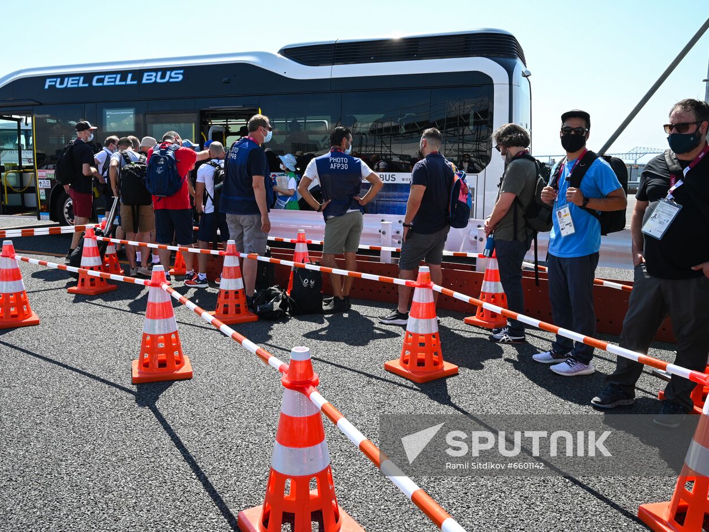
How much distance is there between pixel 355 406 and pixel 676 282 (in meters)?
2.27

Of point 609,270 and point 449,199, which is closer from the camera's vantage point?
point 449,199

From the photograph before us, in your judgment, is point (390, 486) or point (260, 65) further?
point (260, 65)

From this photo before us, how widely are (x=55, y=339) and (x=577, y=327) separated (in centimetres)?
487

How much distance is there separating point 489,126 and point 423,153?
3626mm

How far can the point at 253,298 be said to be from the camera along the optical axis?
21.0 feet

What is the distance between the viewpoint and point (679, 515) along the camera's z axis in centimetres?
251

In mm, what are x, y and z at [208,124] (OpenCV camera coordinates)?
(-2891, -2800, 10675)

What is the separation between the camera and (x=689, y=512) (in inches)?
93.8

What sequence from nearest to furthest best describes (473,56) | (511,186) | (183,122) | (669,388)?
(669,388), (511,186), (473,56), (183,122)

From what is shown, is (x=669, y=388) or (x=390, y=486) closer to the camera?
(x=390, y=486)

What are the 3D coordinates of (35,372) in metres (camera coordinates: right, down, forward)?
(-2.63, 0.88, 4.43)

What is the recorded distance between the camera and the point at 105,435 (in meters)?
3.37

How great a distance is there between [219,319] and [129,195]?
123 inches

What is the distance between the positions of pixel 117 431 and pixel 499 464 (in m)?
2.36

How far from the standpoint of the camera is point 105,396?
398 cm

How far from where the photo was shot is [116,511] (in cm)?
259

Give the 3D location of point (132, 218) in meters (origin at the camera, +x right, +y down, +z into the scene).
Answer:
(-3.38, -0.72, 8.20)

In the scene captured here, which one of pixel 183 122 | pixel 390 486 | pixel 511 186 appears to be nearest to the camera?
pixel 390 486

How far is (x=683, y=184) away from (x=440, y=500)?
2426 mm

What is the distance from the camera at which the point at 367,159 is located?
31.6ft

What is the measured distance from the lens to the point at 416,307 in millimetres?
4445

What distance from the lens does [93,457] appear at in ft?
10.1
